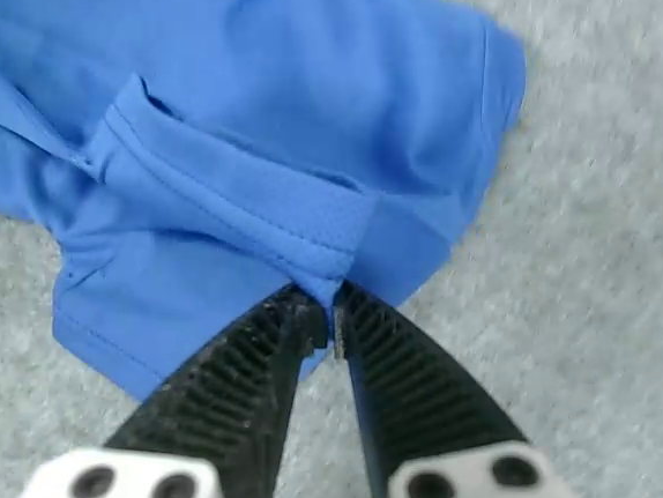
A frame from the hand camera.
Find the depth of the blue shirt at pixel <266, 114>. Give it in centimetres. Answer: 22.8 centimetres
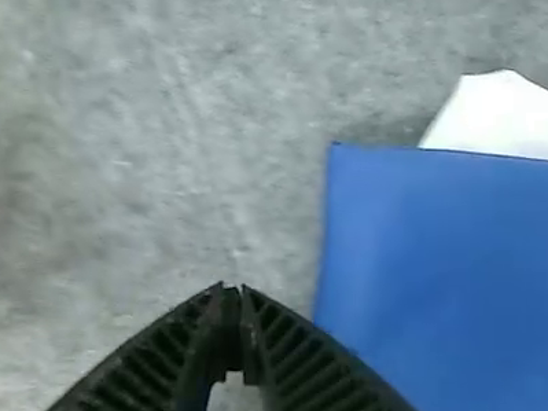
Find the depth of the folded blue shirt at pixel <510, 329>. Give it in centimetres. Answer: 24.8 centimetres
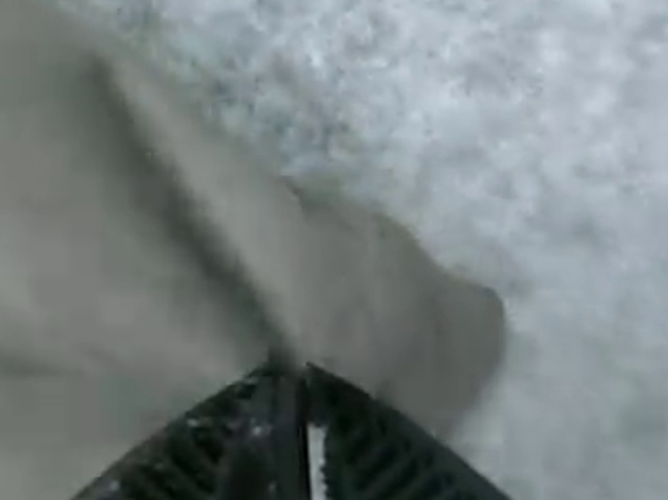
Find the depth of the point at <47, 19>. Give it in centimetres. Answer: 11.7 centimetres
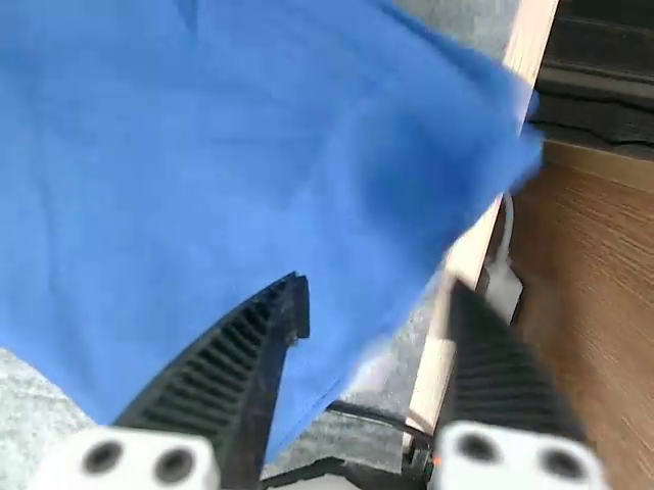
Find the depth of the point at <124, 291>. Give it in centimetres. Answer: 19.3 centimetres
